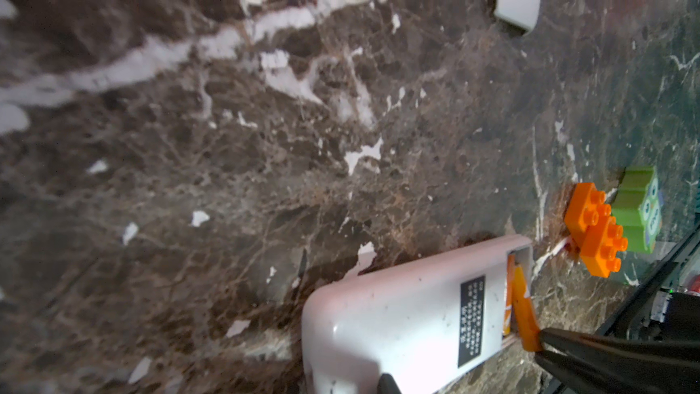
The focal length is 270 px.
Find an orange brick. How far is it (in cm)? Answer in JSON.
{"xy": [594, 231], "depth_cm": 19.2}
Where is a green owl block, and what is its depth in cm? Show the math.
Position in the image: (637, 210)
Endpoints: (633, 167), (639, 252)
Span in the image = sqrt((639 - 633)^2 + (252 - 167)^2) = 85 px
Physical span ≈ 7.4 cm
Distance = focal length * physical span / span in the image = 270 * 7.4 / 85 = 23.5 cm
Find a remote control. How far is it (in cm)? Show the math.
Position in the image: (402, 318)
Endpoints: (403, 263), (438, 391)
Span in the image = sqrt((438 - 403)^2 + (391 - 263)^2) = 133 px
Physical span ≈ 5.2 cm
Distance = focal length * physical span / span in the image = 270 * 5.2 / 133 = 10.6 cm
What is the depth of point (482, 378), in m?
0.162
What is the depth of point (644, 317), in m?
0.294
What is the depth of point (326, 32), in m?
0.092
